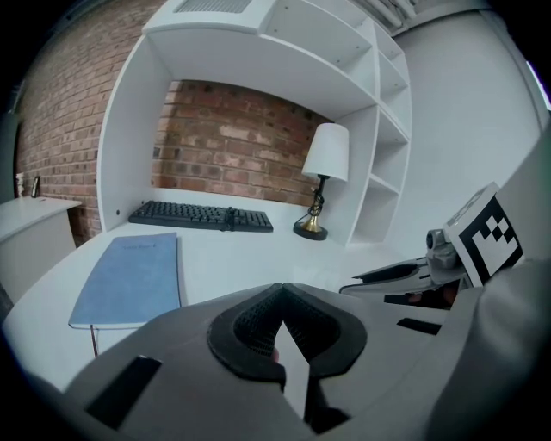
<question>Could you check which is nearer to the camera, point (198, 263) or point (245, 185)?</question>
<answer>Point (198, 263) is closer.</answer>
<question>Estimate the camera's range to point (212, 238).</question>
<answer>Roughly 296 millimetres.</answer>
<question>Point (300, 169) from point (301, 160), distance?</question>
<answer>Around 41 millimetres, point to point.</answer>
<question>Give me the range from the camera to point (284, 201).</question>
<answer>Roughly 613 millimetres from the viewpoint.</answer>
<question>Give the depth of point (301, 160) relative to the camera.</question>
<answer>574 millimetres, roughly.</answer>
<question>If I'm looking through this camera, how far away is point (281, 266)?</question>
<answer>Maybe 254 millimetres.</answer>
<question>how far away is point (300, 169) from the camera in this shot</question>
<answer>Around 585 millimetres.</answer>
